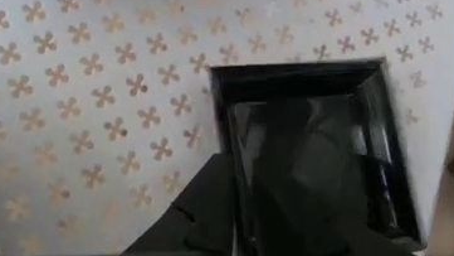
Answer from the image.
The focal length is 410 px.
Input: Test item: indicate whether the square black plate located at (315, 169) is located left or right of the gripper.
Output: Right.
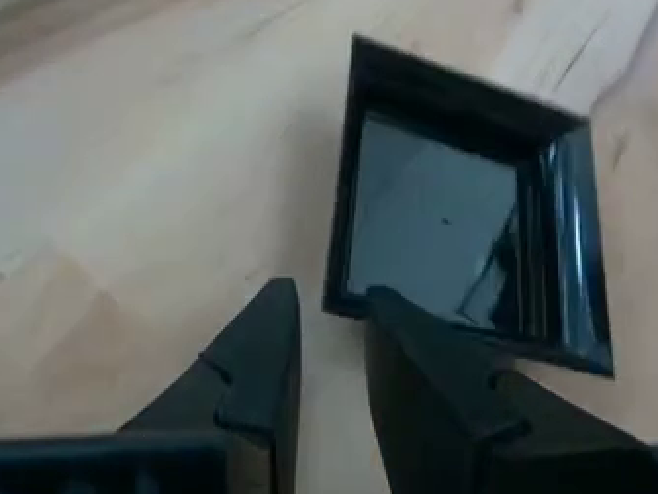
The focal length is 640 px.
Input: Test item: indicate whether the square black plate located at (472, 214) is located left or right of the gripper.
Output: Right.
